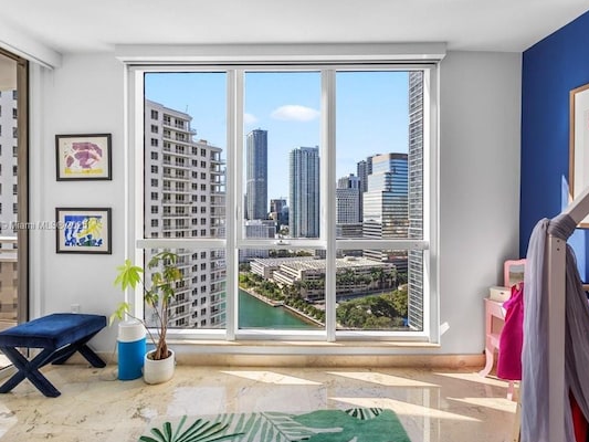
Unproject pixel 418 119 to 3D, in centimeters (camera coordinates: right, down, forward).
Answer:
(106, -86, 316)

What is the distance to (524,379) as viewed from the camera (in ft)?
4.31

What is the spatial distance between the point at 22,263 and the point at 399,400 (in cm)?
313

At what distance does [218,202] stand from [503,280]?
2.48 metres

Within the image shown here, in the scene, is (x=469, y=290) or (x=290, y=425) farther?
(x=469, y=290)

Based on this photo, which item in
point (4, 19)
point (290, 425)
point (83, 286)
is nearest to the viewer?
point (290, 425)

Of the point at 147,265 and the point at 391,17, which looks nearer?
the point at 391,17

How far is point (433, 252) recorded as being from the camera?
10.2 ft

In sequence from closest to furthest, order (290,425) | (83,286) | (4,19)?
(290,425) < (4,19) < (83,286)

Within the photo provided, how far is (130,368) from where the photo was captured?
2838 millimetres

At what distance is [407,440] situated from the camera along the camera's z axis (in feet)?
6.76

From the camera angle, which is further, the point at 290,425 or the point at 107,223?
the point at 107,223

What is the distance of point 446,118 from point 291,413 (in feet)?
8.25

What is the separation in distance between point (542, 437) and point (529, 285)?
0.51 meters

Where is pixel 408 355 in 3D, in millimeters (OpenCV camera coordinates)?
(942, 1110, 3032)

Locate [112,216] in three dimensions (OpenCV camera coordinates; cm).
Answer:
(-152, -4, 311)

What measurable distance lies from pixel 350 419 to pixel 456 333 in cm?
129

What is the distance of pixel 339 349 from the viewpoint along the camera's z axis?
3048 mm

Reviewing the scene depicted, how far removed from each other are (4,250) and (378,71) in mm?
3369

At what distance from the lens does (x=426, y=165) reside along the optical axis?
3.14m

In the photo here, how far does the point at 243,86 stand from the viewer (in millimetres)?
3197

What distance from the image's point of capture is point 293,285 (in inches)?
127

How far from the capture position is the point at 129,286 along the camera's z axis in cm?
311
